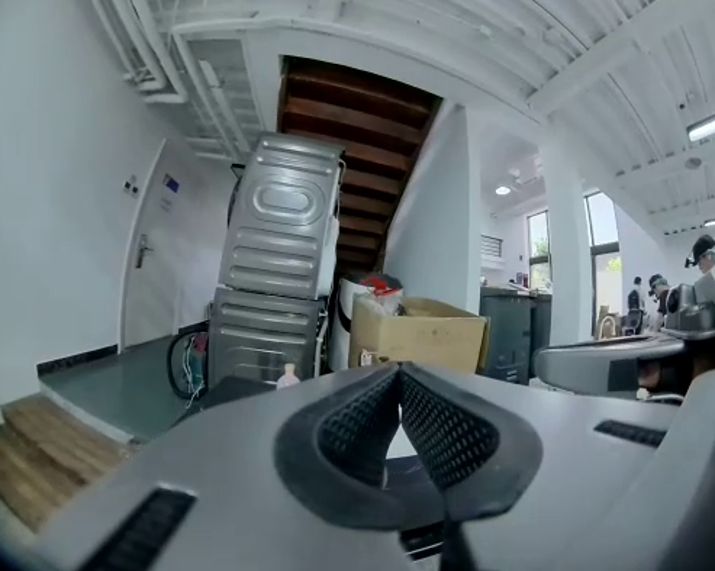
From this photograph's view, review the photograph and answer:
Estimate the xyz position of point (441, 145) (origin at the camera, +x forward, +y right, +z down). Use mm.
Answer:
(1518, 683, -1181)

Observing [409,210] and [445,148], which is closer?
[445,148]

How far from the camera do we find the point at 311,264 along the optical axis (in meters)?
1.05

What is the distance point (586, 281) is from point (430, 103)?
73.72 inches

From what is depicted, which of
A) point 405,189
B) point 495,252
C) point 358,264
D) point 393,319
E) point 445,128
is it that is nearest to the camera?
point 393,319

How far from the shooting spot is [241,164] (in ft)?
8.09

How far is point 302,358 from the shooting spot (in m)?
1.05

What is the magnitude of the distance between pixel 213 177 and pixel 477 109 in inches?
127.59

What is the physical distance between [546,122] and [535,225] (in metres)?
3.07

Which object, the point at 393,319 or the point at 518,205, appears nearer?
the point at 393,319

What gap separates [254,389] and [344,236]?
212.2cm

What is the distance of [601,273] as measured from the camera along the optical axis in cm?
317.3

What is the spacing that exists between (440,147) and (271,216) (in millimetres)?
1496

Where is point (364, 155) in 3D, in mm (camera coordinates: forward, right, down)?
(1733, 34, -1142)

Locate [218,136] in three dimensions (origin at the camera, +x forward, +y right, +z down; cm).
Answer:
(202.0, -167.3, -161.3)

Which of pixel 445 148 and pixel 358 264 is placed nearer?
pixel 445 148

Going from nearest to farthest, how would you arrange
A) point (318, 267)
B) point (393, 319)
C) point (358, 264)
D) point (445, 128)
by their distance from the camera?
point (393, 319), point (318, 267), point (445, 128), point (358, 264)

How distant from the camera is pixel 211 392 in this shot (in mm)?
604

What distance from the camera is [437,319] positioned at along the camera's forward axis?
86.1 cm

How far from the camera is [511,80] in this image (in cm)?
95.9

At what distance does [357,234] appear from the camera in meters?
2.61

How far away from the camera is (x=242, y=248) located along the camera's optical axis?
3.262 ft

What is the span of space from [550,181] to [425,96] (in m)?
1.29
